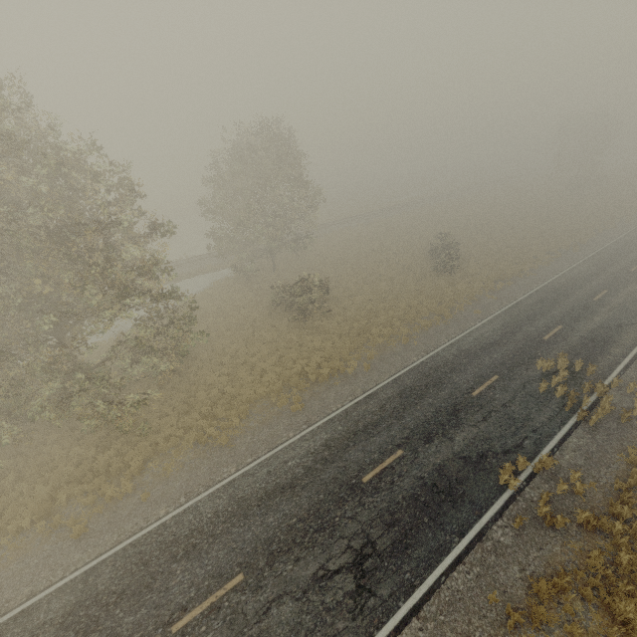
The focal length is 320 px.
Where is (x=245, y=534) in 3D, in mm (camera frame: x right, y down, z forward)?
(-2606, 7710, 11344)

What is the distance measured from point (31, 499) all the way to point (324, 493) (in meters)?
12.5

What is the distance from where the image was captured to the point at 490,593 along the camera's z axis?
9539 mm

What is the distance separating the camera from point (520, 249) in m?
32.8

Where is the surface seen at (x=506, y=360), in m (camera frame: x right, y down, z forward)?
(10.67, 2.41, 18.11)

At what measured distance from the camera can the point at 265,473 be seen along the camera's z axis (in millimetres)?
13461

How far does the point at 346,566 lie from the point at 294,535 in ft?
6.62

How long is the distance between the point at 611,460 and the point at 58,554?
21.5 meters

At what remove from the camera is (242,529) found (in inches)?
454

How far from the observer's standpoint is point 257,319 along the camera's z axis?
2555 centimetres

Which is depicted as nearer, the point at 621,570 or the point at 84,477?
the point at 621,570

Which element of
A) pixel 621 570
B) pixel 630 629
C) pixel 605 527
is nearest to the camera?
pixel 630 629

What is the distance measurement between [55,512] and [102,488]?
6.48 ft

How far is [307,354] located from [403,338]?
6400 mm

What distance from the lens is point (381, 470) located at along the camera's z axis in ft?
42.6

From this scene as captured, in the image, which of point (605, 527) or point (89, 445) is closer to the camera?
point (605, 527)

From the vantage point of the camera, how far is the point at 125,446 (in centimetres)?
1556

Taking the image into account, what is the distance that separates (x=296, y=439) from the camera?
14883 mm

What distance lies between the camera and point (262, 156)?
26141mm

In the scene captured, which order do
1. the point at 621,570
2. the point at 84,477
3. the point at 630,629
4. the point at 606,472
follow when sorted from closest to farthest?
the point at 630,629 < the point at 621,570 < the point at 606,472 < the point at 84,477

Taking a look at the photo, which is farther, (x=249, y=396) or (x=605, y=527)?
(x=249, y=396)

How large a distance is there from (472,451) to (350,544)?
6332 mm
